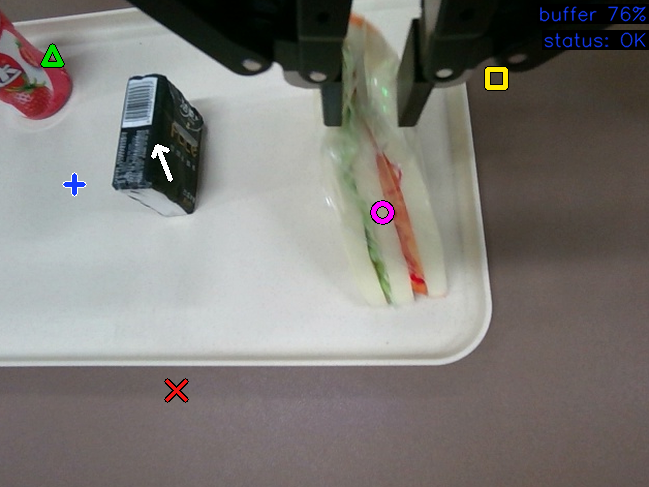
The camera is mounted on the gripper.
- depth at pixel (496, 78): 10.6 in
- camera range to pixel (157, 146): 9.1 in
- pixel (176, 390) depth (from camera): 9.7 in
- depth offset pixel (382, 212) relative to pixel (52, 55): -5.2 in
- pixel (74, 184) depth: 11.4 in
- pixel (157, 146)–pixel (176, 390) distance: 5.8 in
